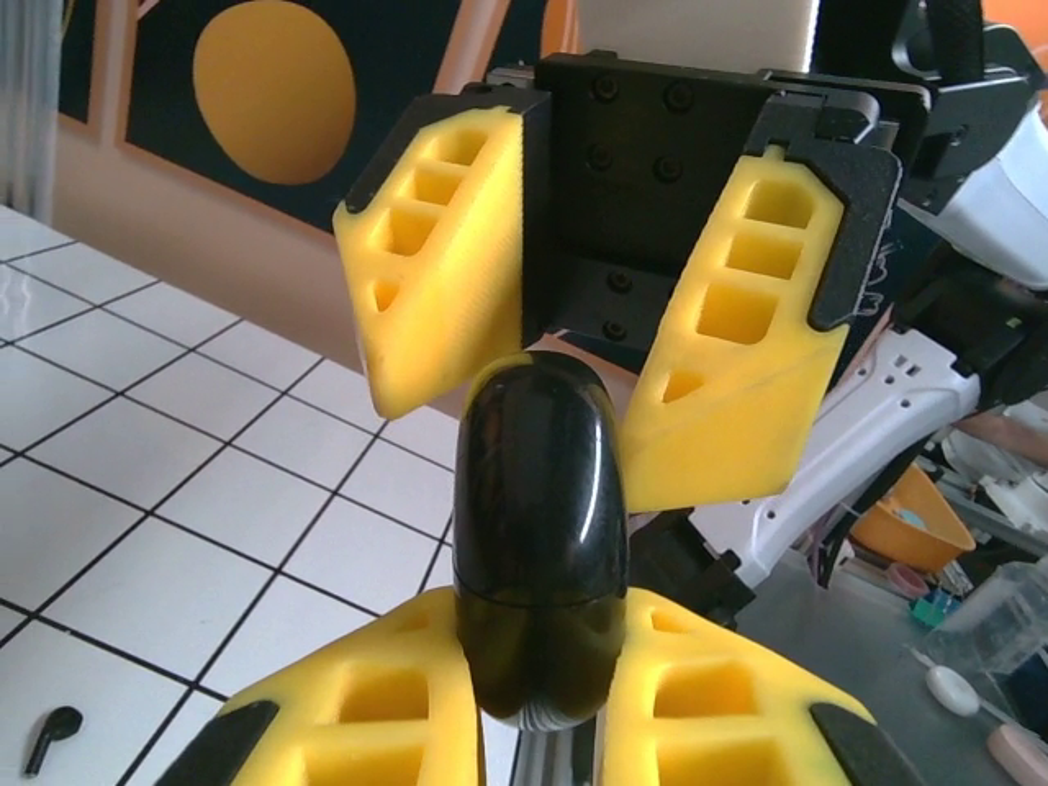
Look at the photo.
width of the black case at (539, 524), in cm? 2 cm
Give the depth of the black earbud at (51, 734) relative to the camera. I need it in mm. 323 mm
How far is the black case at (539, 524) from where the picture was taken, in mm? 67 mm
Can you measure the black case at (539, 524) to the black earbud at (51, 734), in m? 0.38 m
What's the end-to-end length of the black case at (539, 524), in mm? 42 mm
